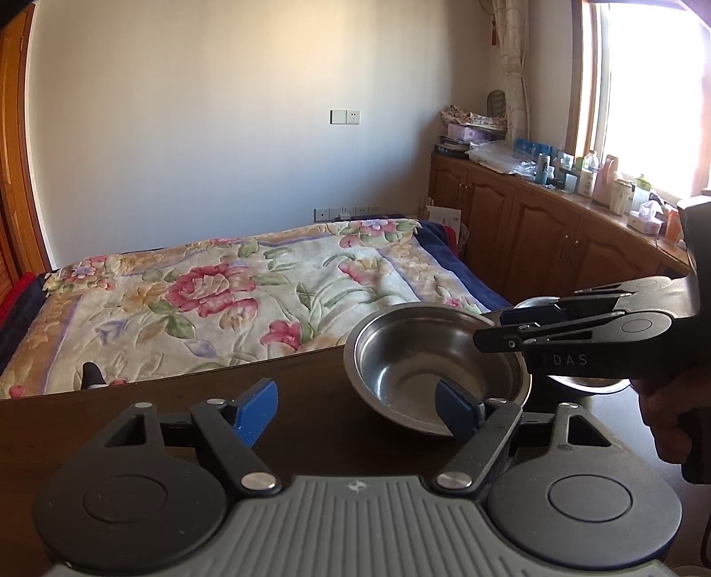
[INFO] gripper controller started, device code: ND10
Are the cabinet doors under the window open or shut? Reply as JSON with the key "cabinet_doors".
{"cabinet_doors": "shut"}

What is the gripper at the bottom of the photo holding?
The gripper at the bottom isn't holding anything.

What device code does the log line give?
The device code in the log line is ND10.

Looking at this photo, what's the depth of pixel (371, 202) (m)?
2.03 metres

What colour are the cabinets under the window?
The cabinets under the window are brown.

